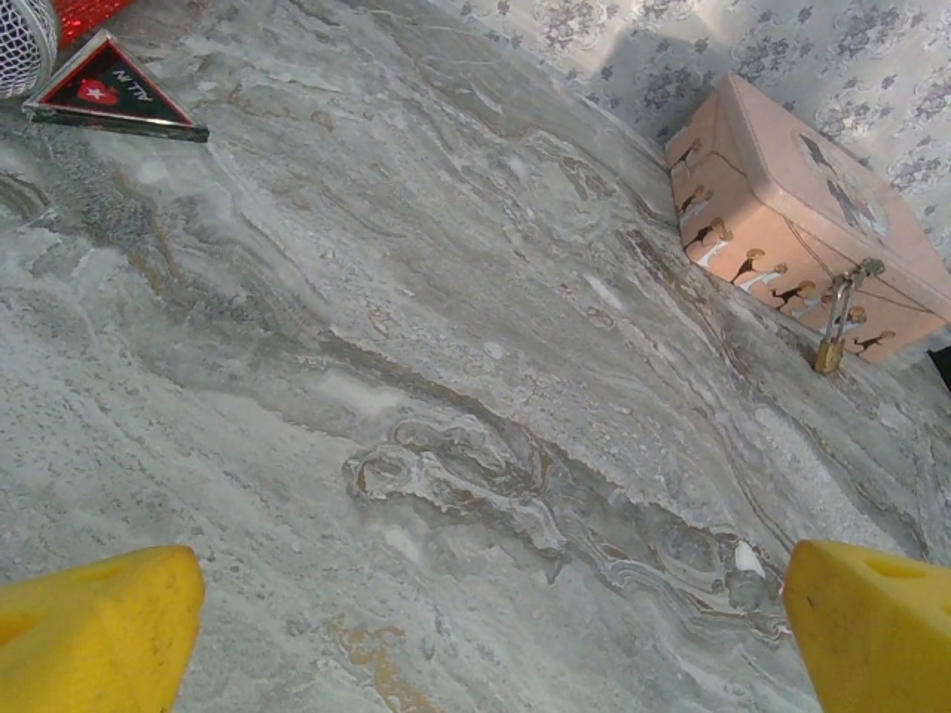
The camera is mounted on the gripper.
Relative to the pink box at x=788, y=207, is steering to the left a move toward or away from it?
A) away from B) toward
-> A
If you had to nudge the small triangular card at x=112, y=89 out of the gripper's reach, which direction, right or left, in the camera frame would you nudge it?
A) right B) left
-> B
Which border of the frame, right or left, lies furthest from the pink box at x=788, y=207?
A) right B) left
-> B
